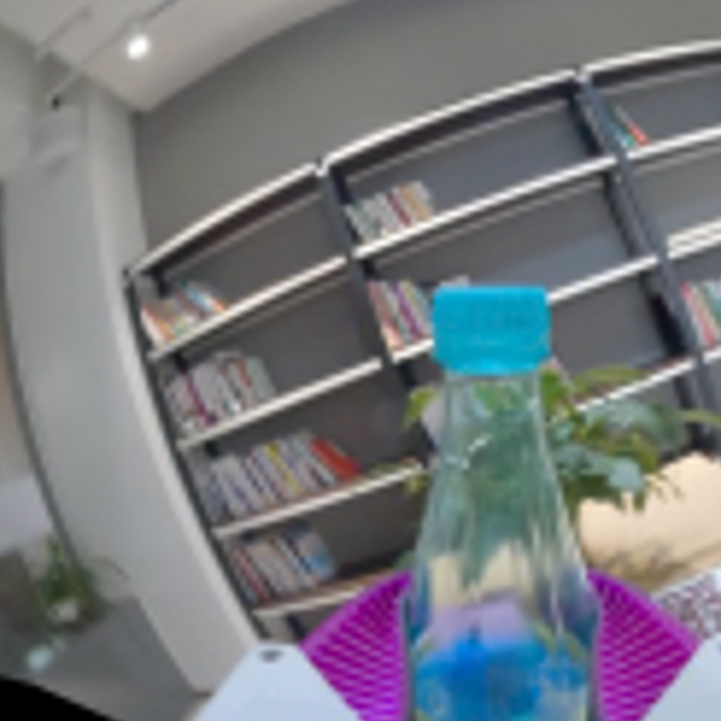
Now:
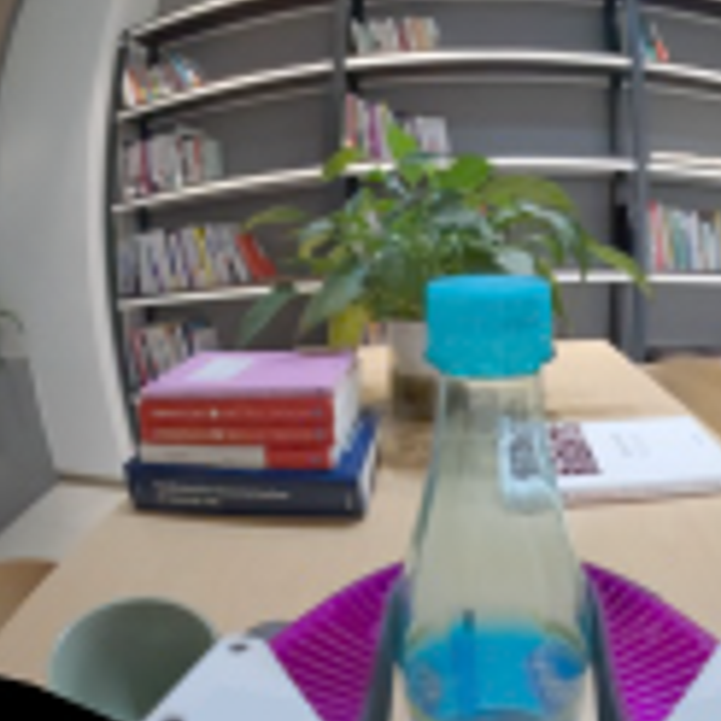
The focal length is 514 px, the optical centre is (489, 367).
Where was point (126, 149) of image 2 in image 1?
[169, 385]
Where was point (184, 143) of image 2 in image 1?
[227, 367]
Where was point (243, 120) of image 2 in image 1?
[276, 331]
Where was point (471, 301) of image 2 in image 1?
moved
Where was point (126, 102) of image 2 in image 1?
[153, 341]
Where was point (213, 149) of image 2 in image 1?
[258, 367]
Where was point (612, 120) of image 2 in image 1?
[618, 219]
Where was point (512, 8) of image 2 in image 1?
[487, 143]
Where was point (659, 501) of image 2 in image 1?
out of view
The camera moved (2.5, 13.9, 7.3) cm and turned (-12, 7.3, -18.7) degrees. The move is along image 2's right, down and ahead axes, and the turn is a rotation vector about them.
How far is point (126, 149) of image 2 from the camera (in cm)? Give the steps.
Same point in image 1: (169, 385)
Lens distortion: too large to triangulate
Depth by eye ≈ 165.1 cm
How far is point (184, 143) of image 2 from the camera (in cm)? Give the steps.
Same point in image 1: (227, 367)
Lens distortion: too large to triangulate
Depth by eye ≈ 167.0 cm
